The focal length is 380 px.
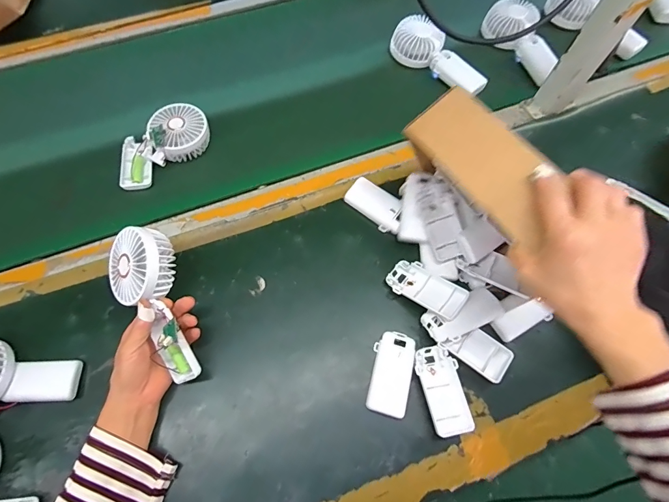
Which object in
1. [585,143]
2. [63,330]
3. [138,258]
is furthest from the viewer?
[585,143]

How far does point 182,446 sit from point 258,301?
186mm

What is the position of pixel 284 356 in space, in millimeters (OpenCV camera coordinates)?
(-63, 131, 472)

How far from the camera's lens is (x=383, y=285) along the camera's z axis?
514mm

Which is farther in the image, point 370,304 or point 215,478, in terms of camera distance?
point 370,304

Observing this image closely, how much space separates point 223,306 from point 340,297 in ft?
0.500

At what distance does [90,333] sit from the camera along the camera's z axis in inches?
17.66

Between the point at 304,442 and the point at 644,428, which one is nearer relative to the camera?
the point at 644,428

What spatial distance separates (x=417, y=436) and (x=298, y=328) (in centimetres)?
18.2

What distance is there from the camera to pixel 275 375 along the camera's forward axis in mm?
462

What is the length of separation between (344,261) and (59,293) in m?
0.379

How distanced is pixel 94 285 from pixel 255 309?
8.42 inches

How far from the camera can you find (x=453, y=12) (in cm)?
78.9

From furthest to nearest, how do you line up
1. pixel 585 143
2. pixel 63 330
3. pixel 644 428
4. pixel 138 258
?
pixel 585 143 → pixel 63 330 → pixel 138 258 → pixel 644 428

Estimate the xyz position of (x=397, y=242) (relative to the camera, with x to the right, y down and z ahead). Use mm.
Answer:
(84, -12, 538)

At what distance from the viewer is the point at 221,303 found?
48.4cm

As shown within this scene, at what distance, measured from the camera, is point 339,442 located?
433 millimetres

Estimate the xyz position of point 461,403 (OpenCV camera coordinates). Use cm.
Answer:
(14.3, 17.5, 45.7)

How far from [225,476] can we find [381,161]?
1.531 feet

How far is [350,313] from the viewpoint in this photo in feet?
1.635

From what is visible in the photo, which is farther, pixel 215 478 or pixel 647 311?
pixel 215 478

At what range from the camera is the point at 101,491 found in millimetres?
355

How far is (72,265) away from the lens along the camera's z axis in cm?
47.9
